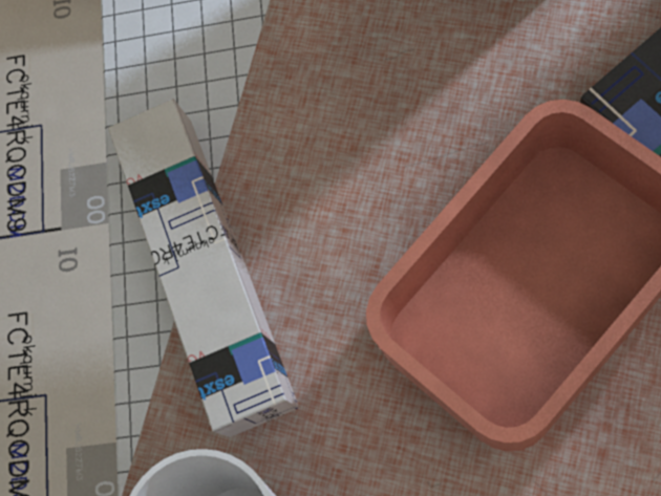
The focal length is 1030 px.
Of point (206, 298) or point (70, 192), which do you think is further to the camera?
point (70, 192)

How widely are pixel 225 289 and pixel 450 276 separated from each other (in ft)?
0.416

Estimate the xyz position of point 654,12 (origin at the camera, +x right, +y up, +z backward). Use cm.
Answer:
(19.0, 13.9, -60.3)

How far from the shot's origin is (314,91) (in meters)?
0.628

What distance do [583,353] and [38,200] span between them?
1085mm

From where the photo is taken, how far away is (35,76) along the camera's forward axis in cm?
153.5

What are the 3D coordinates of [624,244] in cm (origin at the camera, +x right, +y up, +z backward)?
(16.2, 0.2, -56.6)

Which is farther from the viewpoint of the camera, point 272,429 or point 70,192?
point 70,192

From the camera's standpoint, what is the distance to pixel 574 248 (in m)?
0.571

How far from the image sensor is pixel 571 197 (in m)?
0.579

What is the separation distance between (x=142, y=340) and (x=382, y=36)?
9.23 inches

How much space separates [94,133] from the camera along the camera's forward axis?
1491mm

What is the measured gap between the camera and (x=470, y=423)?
0.505 meters

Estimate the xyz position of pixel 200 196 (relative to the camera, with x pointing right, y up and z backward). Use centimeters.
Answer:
(-7.4, 2.9, -58.2)

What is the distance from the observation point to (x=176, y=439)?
0.584 metres

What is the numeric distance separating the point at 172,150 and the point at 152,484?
0.195 meters

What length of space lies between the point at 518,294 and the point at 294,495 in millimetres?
166

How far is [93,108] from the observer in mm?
1502

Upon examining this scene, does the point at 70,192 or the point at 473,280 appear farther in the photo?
the point at 70,192

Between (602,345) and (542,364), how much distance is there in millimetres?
58

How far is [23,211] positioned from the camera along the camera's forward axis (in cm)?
147.7
